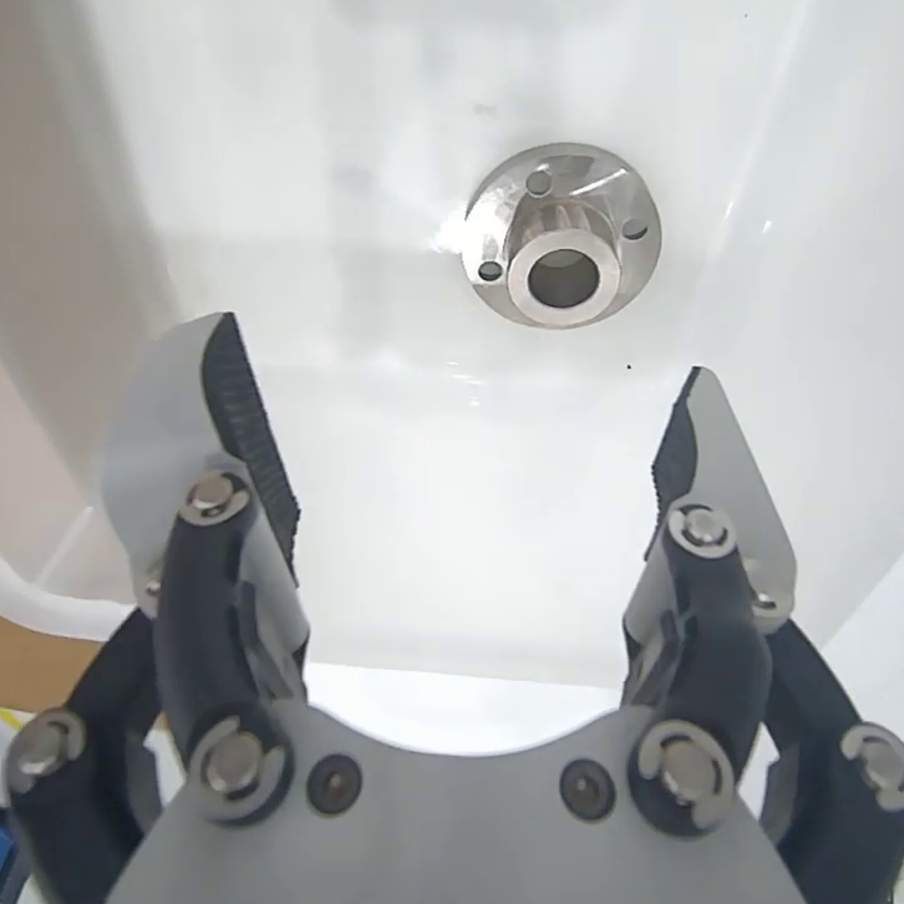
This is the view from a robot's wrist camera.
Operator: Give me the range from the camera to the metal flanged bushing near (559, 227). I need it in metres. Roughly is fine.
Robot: about 0.15 metres
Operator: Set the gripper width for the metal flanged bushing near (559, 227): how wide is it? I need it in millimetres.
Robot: about 54 millimetres
